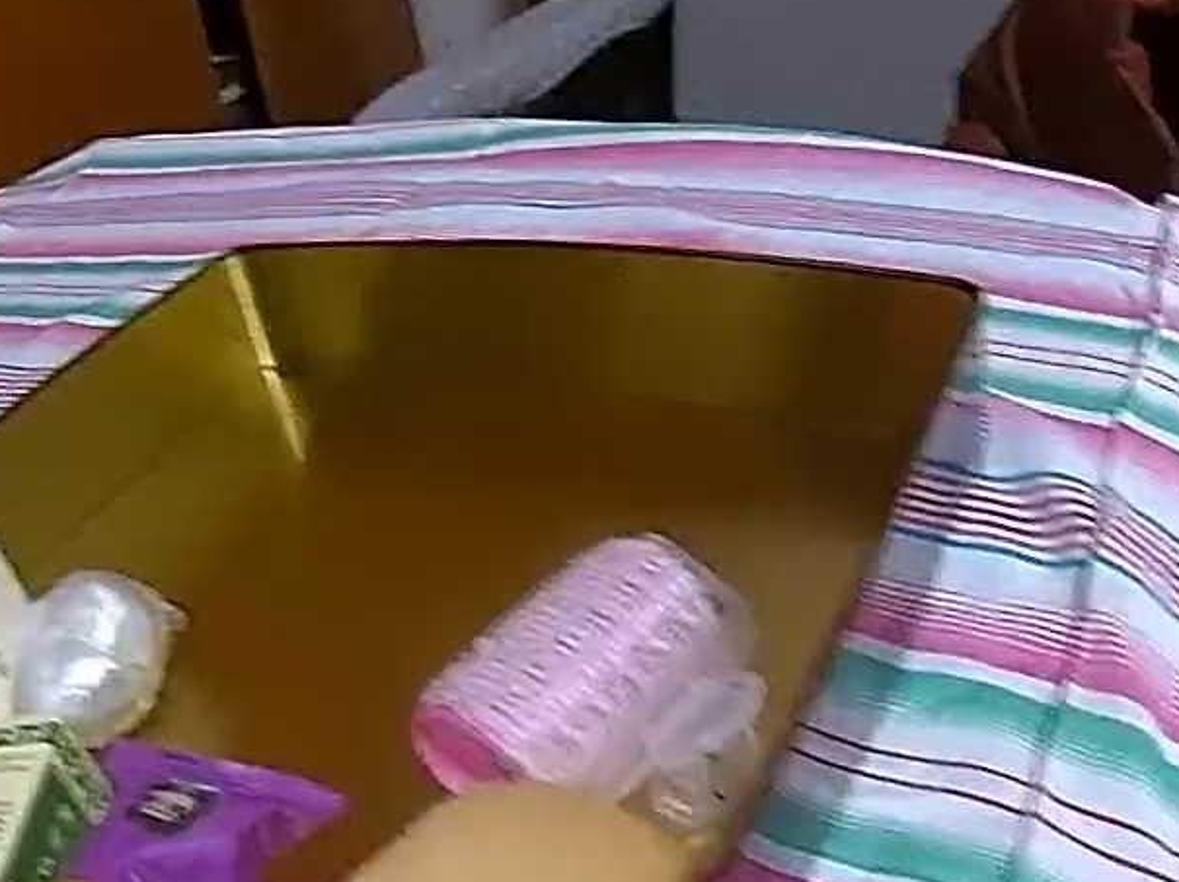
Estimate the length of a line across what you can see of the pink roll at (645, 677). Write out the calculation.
Real size ≈ 6.1 cm
Edge pixels: (458, 651), (763, 694)
Size in the image = √((763 − 458)² + (694 − 651)²) = 308 px
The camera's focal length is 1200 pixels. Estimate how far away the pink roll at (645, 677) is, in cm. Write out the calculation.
Distance from the camera = focal length × real size ÷ size in the image = 1200 × 6.1 ÷ 308 = 23.8 cm
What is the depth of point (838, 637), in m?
0.20
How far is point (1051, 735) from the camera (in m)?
0.25
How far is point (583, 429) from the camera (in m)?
0.36
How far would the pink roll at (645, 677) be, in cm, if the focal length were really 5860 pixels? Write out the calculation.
Distance from the camera = focal length × real size ÷ size in the image = 5860 × 6.1 ÷ 308 = 116.1 cm
